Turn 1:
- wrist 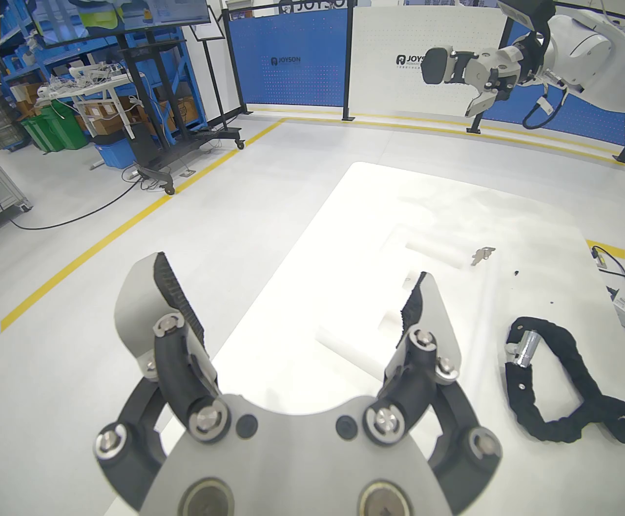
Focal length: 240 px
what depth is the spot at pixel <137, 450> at Its depth is about 61 millimeters.
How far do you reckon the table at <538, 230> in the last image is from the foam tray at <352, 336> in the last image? Just about 543 millimeters.
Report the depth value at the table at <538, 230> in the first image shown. About 502 millimeters.
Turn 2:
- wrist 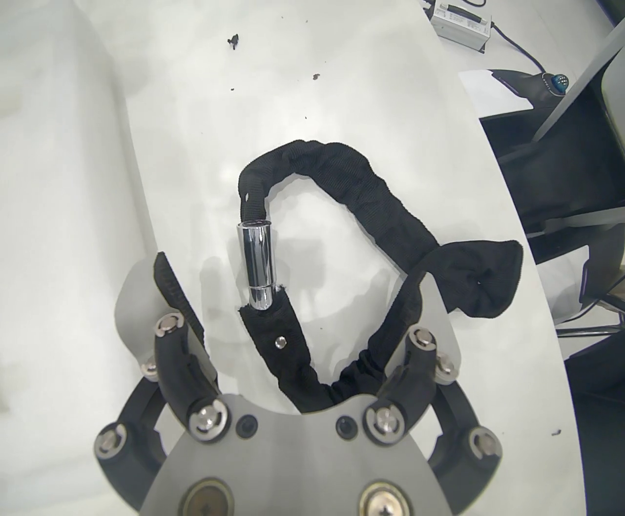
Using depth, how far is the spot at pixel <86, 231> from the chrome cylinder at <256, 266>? Estimated: 106 millimeters.
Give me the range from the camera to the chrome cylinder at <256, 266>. Somewhere near 127 millimeters.
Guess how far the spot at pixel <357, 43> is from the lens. The spot at pixel <357, 43> sits about 192 millimeters away.
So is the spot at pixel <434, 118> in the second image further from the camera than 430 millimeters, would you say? Nope
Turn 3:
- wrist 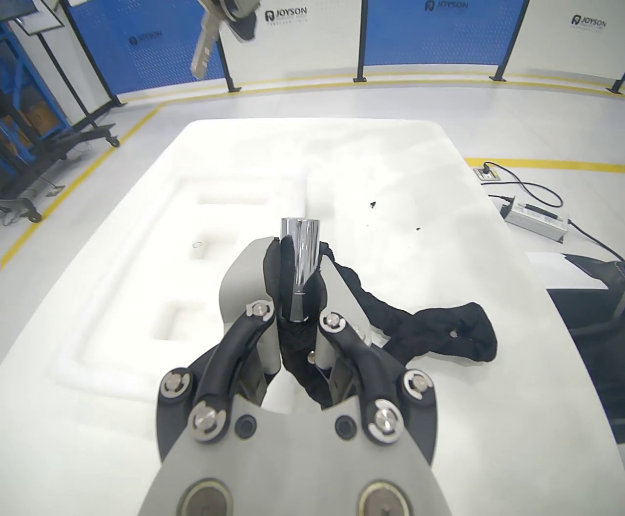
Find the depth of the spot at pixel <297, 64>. About 2453 millimeters.
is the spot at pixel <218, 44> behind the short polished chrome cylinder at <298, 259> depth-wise Yep
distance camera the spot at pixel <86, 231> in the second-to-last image Looks like 132 millimeters.
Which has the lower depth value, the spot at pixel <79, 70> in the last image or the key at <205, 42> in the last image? The key at <205, 42> in the last image, it seems.
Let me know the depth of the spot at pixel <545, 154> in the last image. Its depth is about 1430 millimeters.
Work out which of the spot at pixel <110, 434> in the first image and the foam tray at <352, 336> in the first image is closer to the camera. The closer one is the spot at pixel <110, 434> in the first image.
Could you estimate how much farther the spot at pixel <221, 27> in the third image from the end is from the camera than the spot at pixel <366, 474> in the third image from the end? 2700 millimeters, approximately.
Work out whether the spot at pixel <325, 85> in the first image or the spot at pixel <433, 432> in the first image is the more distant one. The farther one is the spot at pixel <325, 85> in the first image.
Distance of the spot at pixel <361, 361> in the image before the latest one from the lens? Maybe 151 millimeters.
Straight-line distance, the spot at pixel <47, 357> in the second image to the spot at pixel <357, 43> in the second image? Somewhere around 315 millimeters.
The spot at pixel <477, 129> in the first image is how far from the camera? Roughly 2412 millimeters.
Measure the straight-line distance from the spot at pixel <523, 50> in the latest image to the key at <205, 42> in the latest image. It comes to 3690 millimeters.
